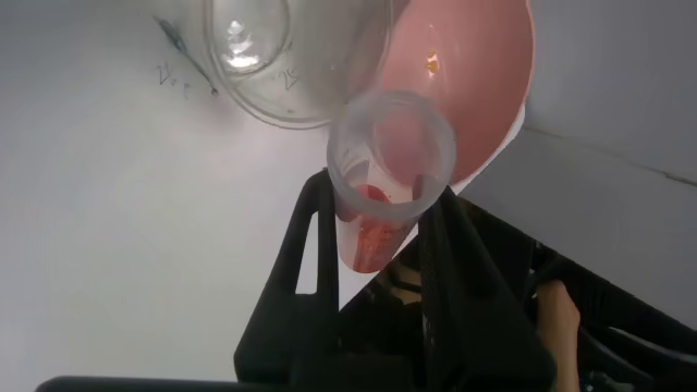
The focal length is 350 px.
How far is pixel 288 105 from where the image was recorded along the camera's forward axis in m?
0.257

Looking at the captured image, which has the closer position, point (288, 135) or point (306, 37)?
point (306, 37)

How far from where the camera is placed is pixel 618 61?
282mm

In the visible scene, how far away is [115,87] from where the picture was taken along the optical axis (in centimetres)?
20.0

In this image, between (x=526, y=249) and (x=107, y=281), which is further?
(x=526, y=249)

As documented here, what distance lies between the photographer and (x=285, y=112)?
0.259 m

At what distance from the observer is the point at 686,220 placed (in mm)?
348

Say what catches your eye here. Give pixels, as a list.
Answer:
- beaker [277,54]
- red tube [383,173]

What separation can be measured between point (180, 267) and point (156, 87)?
0.442 feet

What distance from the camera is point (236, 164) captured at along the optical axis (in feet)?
0.845

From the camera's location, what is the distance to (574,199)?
1.558 ft

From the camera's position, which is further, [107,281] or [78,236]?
[107,281]

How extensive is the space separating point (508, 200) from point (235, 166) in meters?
0.542

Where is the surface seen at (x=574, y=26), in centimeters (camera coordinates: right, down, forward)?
(18.9, -14.3, 28.9)

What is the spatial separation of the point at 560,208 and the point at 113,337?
0.568m

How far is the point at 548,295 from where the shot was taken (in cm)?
80.5

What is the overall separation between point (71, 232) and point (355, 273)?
0.816ft

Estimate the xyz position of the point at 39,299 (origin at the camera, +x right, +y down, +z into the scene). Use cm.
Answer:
(-20.2, 6.6, 23.0)
